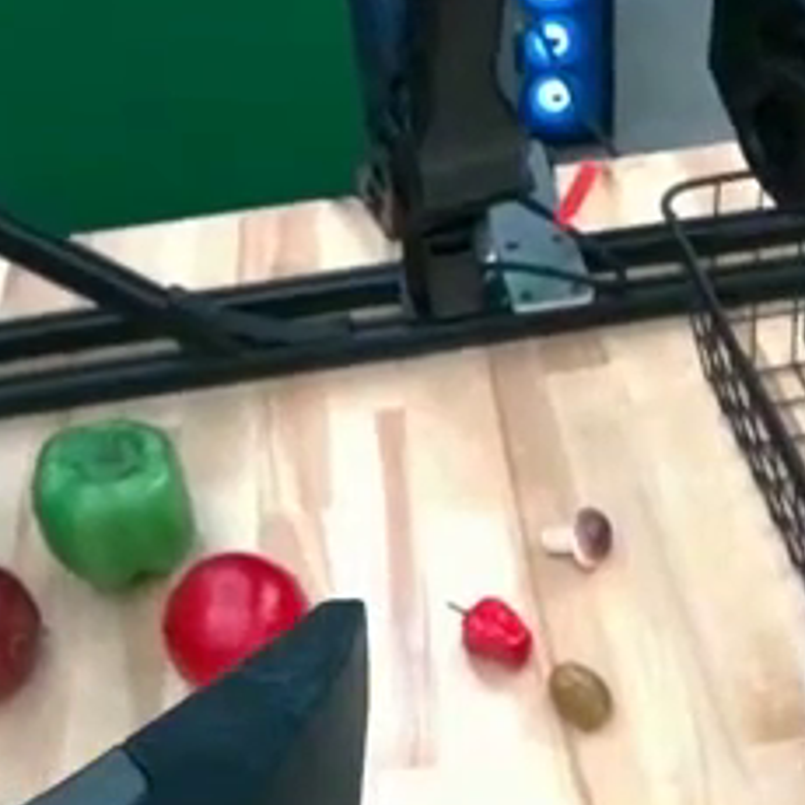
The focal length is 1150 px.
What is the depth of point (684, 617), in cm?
55.9
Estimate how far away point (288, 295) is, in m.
0.72
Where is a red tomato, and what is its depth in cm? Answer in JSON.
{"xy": [232, 600], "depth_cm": 51.3}
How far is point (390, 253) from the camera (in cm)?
77.4
